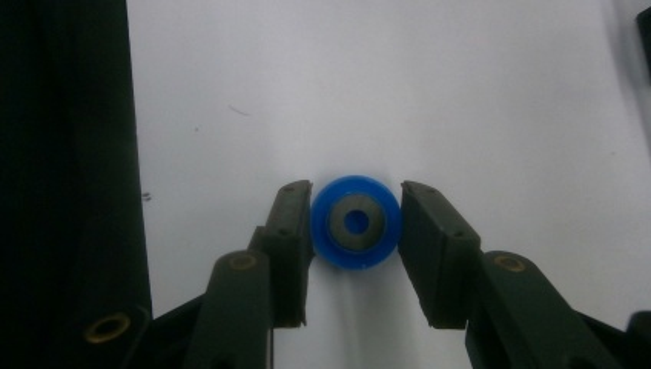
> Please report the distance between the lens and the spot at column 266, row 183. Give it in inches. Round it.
5 inches
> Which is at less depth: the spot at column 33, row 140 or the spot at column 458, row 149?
The spot at column 458, row 149
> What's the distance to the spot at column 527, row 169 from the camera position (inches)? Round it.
5 inches
